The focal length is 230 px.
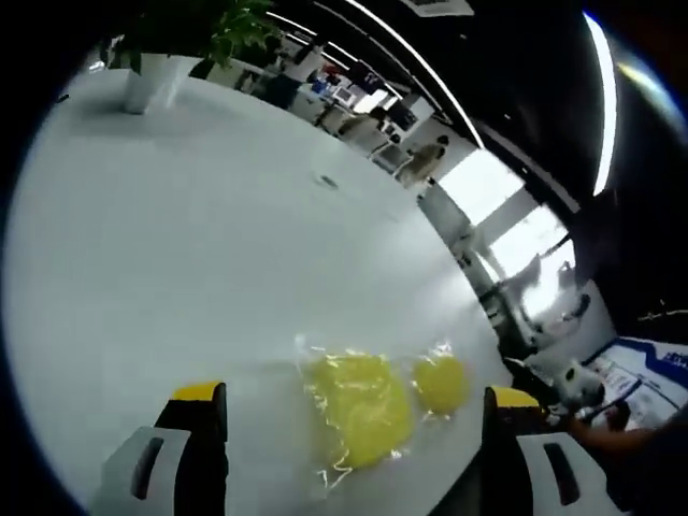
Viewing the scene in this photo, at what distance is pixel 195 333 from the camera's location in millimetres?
132

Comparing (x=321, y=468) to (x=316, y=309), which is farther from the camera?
(x=316, y=309)

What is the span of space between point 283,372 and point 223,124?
458 mm

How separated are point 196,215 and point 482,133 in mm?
5380

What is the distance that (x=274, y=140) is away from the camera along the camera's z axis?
418mm

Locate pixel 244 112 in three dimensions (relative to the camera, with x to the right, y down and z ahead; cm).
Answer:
(-28.3, -42.2, 41.4)

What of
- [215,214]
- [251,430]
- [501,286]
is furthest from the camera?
[501,286]

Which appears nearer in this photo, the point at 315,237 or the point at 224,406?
the point at 224,406

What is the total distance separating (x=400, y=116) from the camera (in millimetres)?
2690

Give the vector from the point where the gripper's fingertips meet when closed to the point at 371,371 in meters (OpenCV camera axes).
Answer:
(0.016, 0.028, 0.054)

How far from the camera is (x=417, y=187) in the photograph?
342.0 cm

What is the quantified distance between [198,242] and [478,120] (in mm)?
4899

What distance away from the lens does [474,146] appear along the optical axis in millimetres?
3982

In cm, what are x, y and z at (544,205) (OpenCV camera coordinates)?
(355.8, -134.7, 301.5)

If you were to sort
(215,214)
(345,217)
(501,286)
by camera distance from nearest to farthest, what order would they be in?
(215,214) → (345,217) → (501,286)

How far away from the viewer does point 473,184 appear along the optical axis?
4054mm

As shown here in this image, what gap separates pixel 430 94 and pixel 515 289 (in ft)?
16.710

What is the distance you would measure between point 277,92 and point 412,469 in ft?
9.301

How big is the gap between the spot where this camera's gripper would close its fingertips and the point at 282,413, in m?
0.076

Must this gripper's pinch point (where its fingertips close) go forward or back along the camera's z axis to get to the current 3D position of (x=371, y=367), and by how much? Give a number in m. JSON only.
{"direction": "forward", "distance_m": 0.057}

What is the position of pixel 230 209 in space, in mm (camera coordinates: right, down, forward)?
(-143, -78, 224)

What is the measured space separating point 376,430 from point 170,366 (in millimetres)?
156

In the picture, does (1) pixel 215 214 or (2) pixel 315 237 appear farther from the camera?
(2) pixel 315 237

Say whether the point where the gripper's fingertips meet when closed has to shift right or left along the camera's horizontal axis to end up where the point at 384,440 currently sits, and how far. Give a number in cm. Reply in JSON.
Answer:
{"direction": "right", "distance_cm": 2.5}

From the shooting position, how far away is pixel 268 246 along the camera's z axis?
235mm

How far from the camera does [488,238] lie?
382.7 centimetres

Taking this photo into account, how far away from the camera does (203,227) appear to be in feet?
0.608
